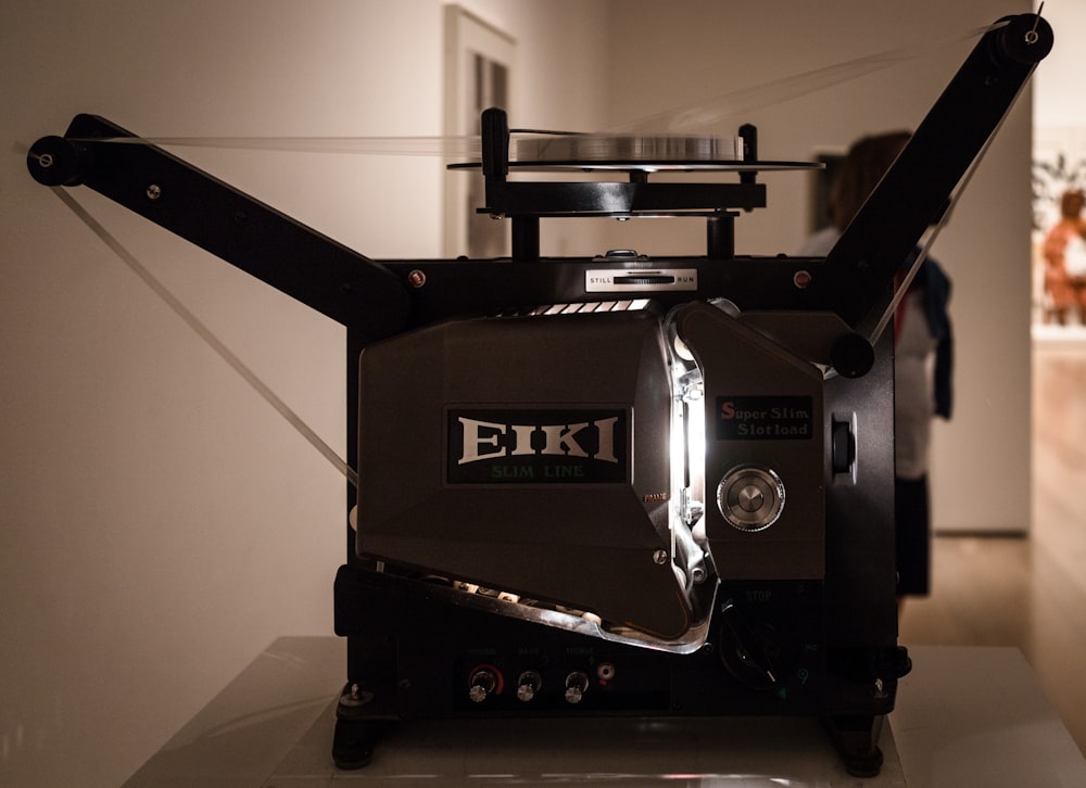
Question: Judging by the image, how wide do you think the control dial seen at (750, 497) is?
Answer: 4 cm

Question: Please report the distance between the lens and the film projector seen at (613, 432).
Answer: 116 cm

Question: Let me know the length of the eiki logo seen at (535, 445).
Answer: 11 cm

Question: What's the camera depth reading for the control dial seen at (750, 497)?
Answer: 116 cm

